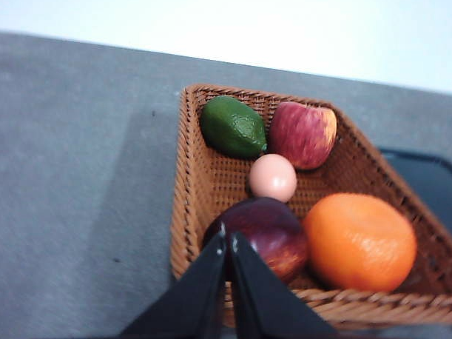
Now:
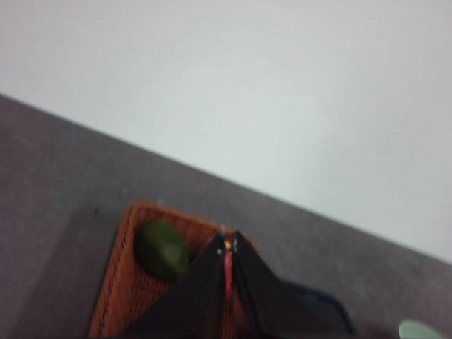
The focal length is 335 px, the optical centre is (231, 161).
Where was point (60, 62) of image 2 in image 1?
out of view
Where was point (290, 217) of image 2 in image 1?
[364, 93]
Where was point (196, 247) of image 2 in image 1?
[268, 122]
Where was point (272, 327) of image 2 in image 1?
on the gripper
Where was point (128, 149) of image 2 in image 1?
[169, 59]
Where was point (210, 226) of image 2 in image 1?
[280, 96]
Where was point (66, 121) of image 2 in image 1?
[99, 45]
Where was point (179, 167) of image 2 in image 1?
[227, 67]
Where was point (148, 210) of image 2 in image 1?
[205, 91]
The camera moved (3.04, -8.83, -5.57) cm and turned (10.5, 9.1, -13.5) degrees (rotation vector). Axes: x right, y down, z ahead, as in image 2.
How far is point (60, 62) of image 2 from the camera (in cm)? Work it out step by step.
Same point in image 1: out of view, so can't triangulate
Estimated depth ≈ 65.4 cm
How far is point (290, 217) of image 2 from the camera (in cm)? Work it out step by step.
Same point in image 1: (364, 93)
Lens distortion: small
With the camera's turn undone = (364, 93) rotated by (-10.5, -9.1, 13.5) degrees = (309, 181)
Parallax in y = 181 - 217 = -36 px
Pixels from centre = 181 - 161 = 20 px
Depth = (focal length × move down - pixels from centre × move ahead) / parallax = (335 × (-8.83) - 20 × (-5.57)) / (-36) = (-2958.05 - (-111.4)) / (-36) = -2846.65 / (-36) = 79.1 cm
